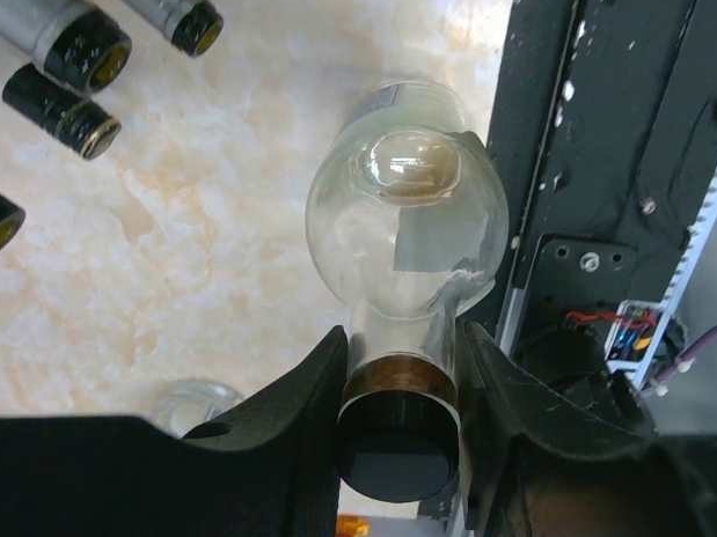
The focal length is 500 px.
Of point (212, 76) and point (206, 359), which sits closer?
point (212, 76)

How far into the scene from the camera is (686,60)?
0.279 meters

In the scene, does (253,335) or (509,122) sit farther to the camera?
(253,335)

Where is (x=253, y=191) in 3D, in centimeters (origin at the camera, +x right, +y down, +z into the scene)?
(-7.3, -5.4, 35.8)

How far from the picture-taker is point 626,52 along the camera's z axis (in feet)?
0.933

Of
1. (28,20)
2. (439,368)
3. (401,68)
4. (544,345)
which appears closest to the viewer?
(439,368)

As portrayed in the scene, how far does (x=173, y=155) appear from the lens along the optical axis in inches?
13.83

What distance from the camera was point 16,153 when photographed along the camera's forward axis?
0.362 metres

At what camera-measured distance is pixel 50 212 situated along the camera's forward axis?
383 mm

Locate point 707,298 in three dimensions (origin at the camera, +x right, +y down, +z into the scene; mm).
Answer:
(267, 23, 356)

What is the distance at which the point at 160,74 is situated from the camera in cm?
32.6

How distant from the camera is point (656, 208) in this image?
325 mm

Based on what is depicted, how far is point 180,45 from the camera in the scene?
25.5 centimetres

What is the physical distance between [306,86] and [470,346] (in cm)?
24.7

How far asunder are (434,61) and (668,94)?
5.74 inches

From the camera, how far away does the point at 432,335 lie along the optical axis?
14.5cm

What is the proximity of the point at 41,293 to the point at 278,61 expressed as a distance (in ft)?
0.891

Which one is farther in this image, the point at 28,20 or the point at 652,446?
the point at 28,20

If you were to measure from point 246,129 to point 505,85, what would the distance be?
17.0 centimetres

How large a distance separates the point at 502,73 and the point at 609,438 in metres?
0.286

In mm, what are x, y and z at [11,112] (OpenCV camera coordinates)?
(-226, -102, 349)

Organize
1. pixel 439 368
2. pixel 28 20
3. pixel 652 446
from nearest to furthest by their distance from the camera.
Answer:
pixel 652 446 → pixel 439 368 → pixel 28 20

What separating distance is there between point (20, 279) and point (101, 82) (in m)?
0.297
